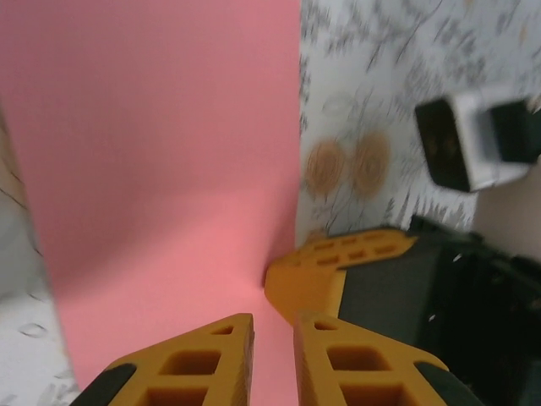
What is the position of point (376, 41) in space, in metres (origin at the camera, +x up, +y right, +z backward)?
(0.080, 0.055, -0.165)

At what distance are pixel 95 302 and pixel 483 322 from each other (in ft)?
0.447

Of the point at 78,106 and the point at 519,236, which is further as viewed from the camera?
the point at 519,236

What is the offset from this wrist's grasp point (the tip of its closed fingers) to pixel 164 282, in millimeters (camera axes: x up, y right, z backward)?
(7, -38, -24)

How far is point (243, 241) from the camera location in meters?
0.138

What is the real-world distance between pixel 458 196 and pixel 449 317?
0.202 metres

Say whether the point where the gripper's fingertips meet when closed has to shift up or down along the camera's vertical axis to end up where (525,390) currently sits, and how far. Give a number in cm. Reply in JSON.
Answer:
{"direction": "down", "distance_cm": 2.3}

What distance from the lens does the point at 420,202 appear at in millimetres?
245

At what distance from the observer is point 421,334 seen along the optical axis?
0.425ft

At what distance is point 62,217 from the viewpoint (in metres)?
0.091

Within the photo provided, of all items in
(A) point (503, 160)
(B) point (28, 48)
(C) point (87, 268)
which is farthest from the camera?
(A) point (503, 160)

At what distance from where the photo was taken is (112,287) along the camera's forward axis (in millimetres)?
106

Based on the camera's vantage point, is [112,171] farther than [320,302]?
No

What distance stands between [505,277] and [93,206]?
0.465 ft

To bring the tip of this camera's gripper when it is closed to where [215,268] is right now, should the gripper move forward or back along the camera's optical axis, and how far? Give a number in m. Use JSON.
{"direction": "forward", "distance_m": 0.038}

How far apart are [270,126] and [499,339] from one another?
113mm

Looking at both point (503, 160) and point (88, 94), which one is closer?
point (88, 94)

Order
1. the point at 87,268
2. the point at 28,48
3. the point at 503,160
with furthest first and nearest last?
the point at 503,160
the point at 87,268
the point at 28,48

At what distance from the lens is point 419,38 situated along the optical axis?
0.190m

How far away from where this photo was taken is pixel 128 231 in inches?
4.12

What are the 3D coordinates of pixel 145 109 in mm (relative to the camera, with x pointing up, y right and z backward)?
(28, -36, -99)

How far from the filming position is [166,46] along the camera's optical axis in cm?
9.9

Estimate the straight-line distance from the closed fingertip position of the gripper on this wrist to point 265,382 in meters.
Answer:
0.098

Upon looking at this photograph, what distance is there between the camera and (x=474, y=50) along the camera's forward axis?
9.65 inches

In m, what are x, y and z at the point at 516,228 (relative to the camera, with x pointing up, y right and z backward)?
(-0.010, 0.100, -0.133)
